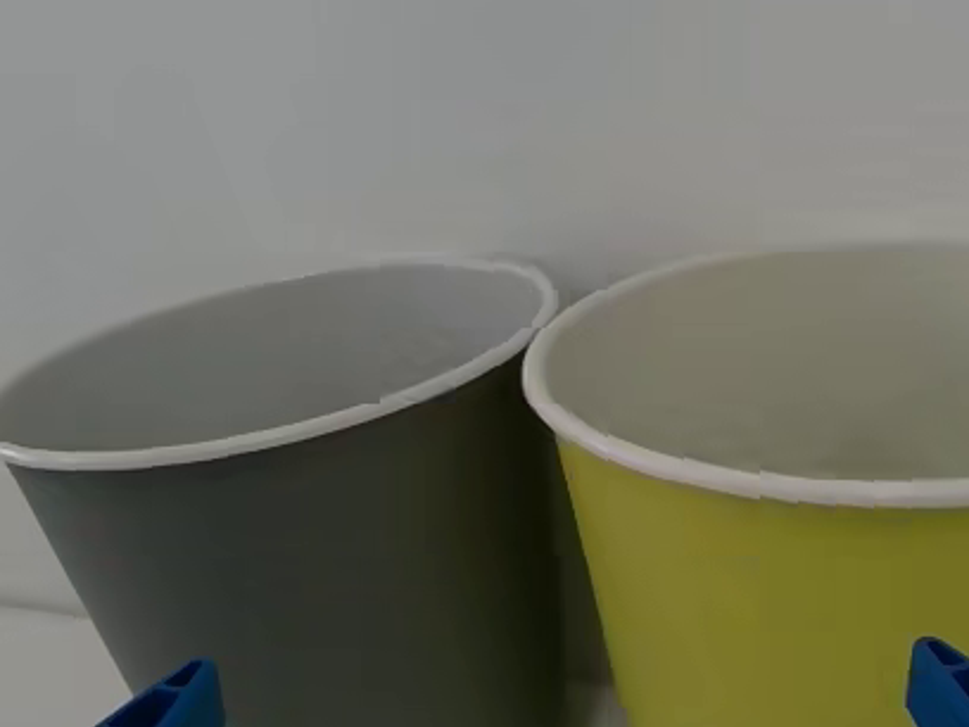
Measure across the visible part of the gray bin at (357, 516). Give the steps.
True size ~ 16.4 cm
Opposite edges: (88, 612), (553, 600)
Size in the image = sqrt((553 - 88)**2 + (612 - 600)**2) = 465 px
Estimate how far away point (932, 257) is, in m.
0.339
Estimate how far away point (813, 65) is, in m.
0.338
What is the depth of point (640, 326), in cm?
34.3
